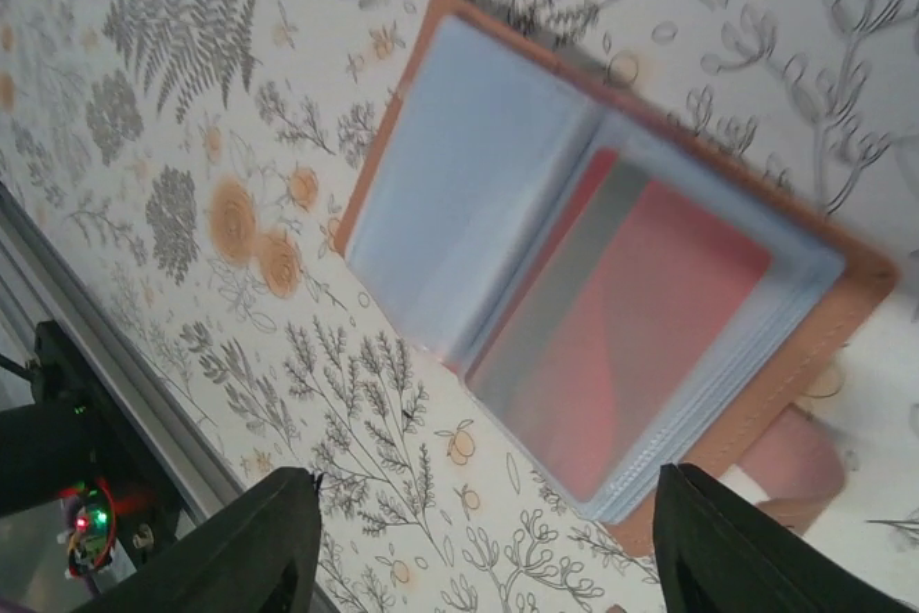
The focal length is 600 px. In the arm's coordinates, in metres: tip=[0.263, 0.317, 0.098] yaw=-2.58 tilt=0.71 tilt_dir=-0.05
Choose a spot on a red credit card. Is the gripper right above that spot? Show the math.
Red credit card: pixel (647, 314)
Spot straight below the gripper: (661, 401)
Error right in the picture ≈ -0.004 m
Error up in the picture ≈ 0.022 m
Picture right, in the arm's axes = (cos(yaw), sin(yaw)) = (cos(-2.58), sin(-2.58)) = (-0.846, -0.533)
Picture up, in the arm's axes = (-sin(yaw), cos(yaw)) = (0.533, -0.846)
Move = error right * picture right + error up * picture up = -0.004 * (-0.846, -0.533) + 0.022 * (0.533, -0.846) = (0.015, -0.016) m
Goal = tip + move = (0.263, 0.317) + (0.015, -0.016) = (0.278, 0.301) m
Distance to move = sqrt(0.015^2 + (-0.016)^2) = 0.022 m
Lined up (within 0.02 m)? 0.022 >= 0.02, so no
